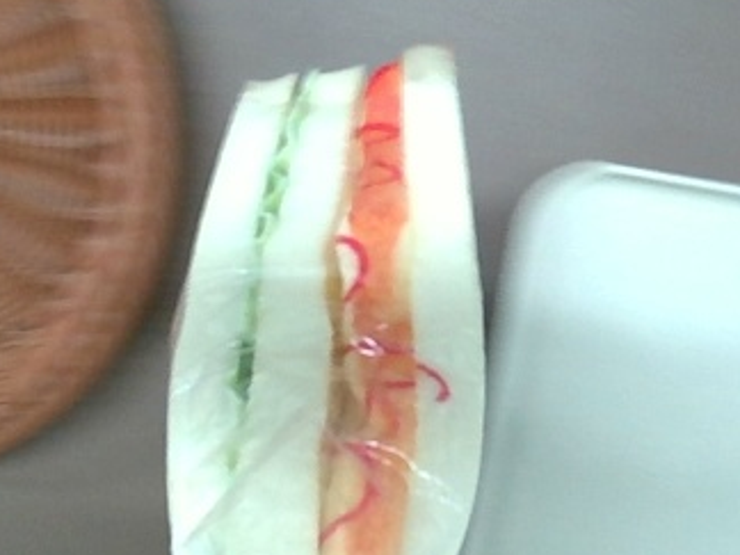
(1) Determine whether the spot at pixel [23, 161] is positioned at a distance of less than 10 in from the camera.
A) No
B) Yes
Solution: A
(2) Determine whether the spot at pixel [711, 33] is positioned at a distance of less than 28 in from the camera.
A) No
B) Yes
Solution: B
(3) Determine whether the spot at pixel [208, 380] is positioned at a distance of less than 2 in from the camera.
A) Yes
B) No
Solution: B
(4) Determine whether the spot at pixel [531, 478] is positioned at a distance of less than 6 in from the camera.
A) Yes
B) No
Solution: B
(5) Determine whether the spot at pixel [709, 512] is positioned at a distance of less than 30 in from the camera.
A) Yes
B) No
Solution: A
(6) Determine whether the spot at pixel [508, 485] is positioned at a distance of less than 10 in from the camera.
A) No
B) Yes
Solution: A
